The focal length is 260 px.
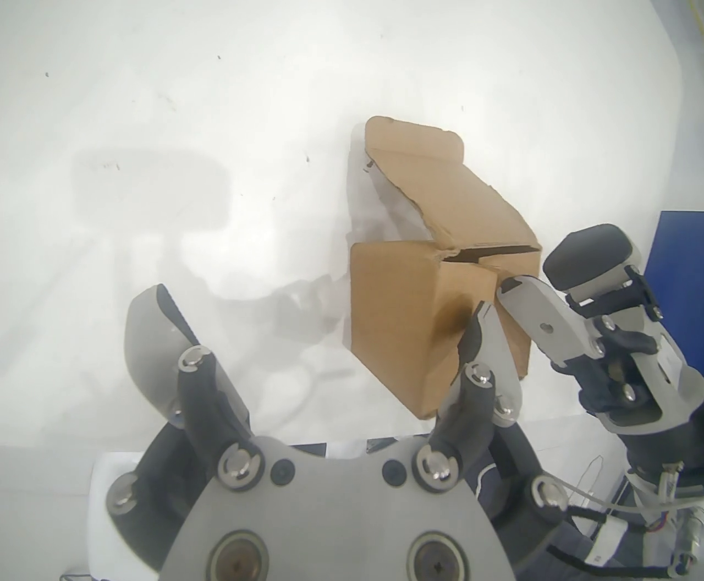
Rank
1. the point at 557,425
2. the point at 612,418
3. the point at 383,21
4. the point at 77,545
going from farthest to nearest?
the point at 557,425, the point at 77,545, the point at 383,21, the point at 612,418

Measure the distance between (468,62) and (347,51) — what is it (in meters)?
0.105

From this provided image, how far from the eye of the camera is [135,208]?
5.11 inches

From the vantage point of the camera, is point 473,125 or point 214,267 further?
point 473,125

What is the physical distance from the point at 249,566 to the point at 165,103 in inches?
7.14

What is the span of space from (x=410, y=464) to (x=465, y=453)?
0.048 feet

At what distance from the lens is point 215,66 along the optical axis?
13.1 centimetres

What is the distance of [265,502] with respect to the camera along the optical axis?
0.175 ft

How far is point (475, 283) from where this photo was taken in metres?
0.123

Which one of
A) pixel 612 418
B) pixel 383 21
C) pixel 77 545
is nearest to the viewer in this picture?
pixel 612 418

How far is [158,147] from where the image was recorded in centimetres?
12.9

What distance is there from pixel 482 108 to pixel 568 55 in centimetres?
15.2

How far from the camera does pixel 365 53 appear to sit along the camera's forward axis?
0.161 metres

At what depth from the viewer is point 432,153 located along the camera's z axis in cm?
17.7

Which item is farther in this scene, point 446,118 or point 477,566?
point 446,118

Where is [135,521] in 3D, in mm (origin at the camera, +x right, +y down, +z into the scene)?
(-49, 54, 56)

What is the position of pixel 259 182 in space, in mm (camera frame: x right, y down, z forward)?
(-48, -62, 151)

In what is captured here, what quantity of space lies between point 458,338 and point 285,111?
156 millimetres

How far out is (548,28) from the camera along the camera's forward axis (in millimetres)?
220

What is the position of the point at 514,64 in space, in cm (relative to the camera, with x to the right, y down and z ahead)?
(14.8, -19.4, 21.0)

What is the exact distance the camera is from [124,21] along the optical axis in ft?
0.365

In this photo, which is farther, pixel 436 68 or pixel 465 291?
pixel 436 68
